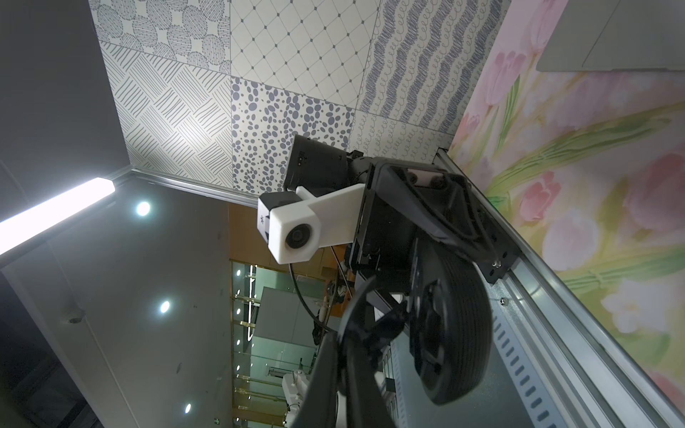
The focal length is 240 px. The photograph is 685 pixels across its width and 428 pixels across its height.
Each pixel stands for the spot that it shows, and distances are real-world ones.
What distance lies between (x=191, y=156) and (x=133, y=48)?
0.901ft

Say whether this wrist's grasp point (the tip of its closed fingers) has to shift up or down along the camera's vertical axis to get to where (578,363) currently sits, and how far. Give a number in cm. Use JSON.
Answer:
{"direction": "down", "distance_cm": 9.7}

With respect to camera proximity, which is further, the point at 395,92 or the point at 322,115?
the point at 322,115

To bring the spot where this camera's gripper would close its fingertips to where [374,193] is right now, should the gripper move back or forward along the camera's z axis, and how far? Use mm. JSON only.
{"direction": "forward", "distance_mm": 88}

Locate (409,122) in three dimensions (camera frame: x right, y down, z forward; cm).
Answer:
(19.0, -22.1, 65.3)

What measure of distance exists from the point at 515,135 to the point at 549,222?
0.160 m

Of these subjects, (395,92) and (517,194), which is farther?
(395,92)

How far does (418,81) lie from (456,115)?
134mm

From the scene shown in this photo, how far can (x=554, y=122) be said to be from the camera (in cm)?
32.7

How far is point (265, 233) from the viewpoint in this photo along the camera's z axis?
0.573ft

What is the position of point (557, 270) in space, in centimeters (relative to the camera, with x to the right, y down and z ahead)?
(25.9, 6.8, 28.4)

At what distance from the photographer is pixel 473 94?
0.551 meters

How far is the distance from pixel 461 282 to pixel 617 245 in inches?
9.84

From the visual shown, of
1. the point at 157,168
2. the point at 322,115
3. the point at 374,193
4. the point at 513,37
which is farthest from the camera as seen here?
the point at 157,168

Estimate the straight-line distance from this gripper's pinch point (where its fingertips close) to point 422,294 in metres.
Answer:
0.045

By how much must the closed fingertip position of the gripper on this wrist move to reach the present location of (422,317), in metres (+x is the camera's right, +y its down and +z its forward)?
(0.039, -0.003, 0.017)

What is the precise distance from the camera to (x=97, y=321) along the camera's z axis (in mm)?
2068

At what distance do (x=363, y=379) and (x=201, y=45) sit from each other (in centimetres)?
76.1

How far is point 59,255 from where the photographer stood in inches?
66.27

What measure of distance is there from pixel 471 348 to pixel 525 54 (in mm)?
509

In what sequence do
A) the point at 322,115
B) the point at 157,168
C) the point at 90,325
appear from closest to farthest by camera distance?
1. the point at 322,115
2. the point at 157,168
3. the point at 90,325

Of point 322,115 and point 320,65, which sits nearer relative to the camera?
point 320,65

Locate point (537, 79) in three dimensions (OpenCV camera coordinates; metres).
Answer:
(0.308, -0.188, 0.372)

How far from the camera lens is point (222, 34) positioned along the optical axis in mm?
581

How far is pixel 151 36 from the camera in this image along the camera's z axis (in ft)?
1.944

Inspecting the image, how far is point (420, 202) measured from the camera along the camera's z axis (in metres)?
0.148

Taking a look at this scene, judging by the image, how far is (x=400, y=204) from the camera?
15.5 centimetres
